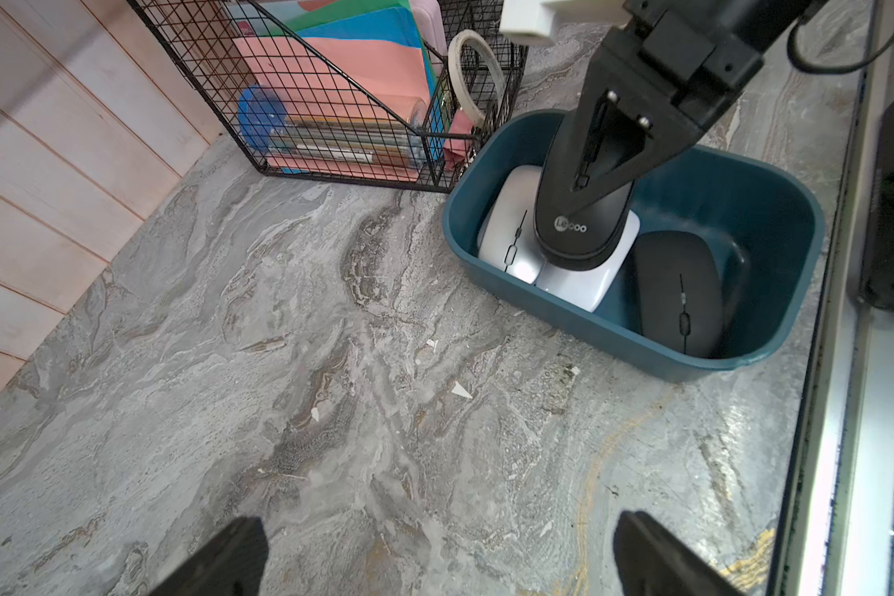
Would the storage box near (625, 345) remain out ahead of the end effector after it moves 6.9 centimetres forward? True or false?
true
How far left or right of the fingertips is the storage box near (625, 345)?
Roughly 12.6 centimetres to the right.
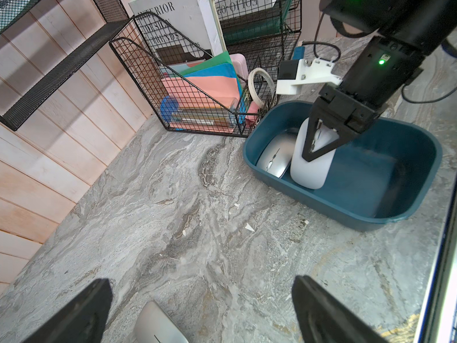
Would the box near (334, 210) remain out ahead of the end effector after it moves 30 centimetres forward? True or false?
false
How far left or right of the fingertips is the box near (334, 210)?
Roughly 18.2 centimetres to the right.
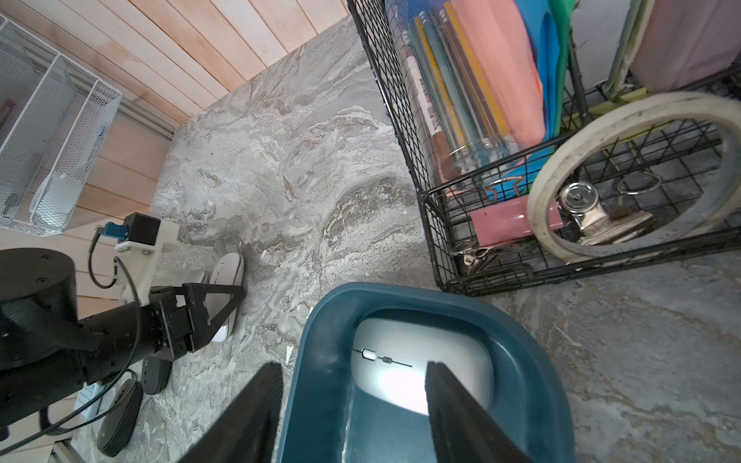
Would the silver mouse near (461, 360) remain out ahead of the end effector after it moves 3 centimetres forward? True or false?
true
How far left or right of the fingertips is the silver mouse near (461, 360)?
Roughly 7.2 centimetres to the right.
